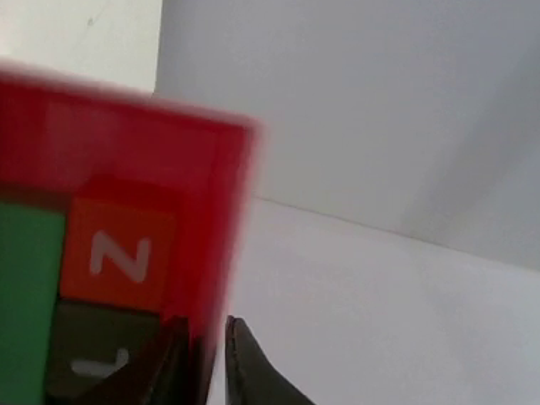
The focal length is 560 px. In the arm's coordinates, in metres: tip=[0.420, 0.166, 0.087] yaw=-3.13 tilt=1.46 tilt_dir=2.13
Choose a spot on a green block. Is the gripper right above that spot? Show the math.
Green block: at (4, 251)
Where the gripper would land: (92, 306)
Error right in the image ≈ 0.012 m, after correcting for the viewing angle (in raw pixels, the point is left of the landing spot)
Error up in the image ≈ 0.003 m
Image right, in the arm's axes = (cos(yaw), sin(yaw)) = (cos(-3.13), sin(-3.13)) = (-1.000, -0.012)
Image up, in the arm's axes = (-sin(yaw), cos(yaw)) = (0.012, -1.000)
Move = error right × image right + error up × image up = 0.012 × (-1.000, -0.012) + 0.003 × (0.012, -1.000) = (-0.012, -0.003) m
New position = tip + move = (0.420, 0.166) + (-0.012, -0.003) = (0.408, 0.163) m
Length of the move = √((-0.012)² + (-0.003)²) = 0.012 m
Lined up (within 0.02 m)? 0.012 < 0.02, so yes
